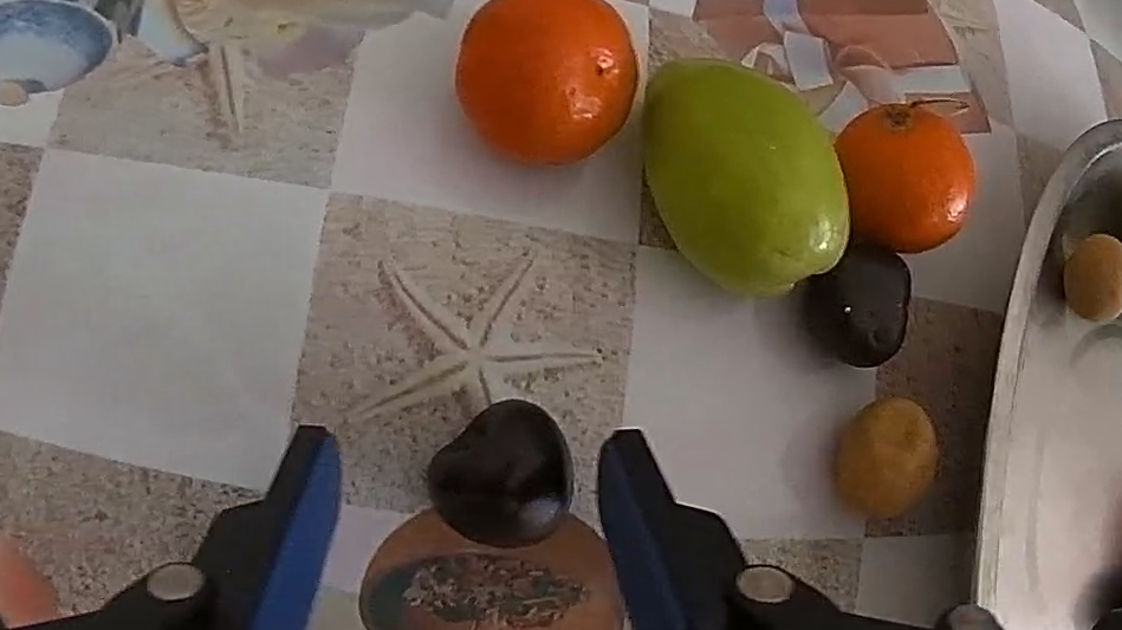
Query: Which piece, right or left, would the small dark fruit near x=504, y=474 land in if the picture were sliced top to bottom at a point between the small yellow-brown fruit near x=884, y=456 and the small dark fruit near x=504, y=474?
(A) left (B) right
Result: A
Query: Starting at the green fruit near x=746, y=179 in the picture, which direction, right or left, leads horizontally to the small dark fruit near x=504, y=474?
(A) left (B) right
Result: A
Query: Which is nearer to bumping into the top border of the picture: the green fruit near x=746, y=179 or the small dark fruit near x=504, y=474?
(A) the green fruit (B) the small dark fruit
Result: A
